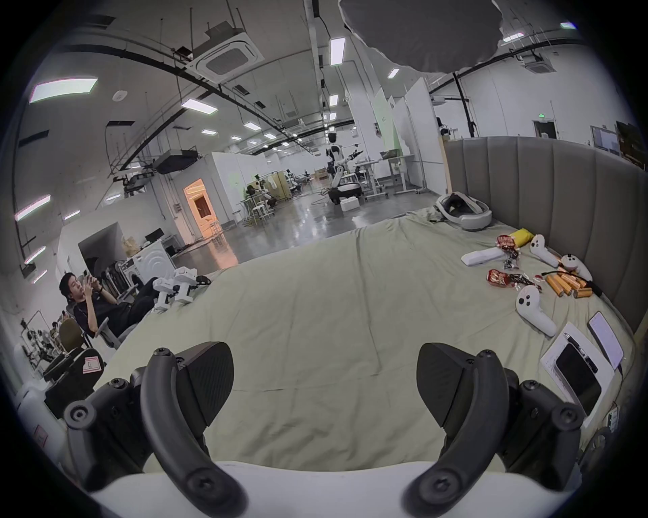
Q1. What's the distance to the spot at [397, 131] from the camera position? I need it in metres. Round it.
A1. 3.0 metres

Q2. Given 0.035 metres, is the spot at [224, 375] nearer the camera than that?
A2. nope

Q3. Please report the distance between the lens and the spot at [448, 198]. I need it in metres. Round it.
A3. 0.7 metres

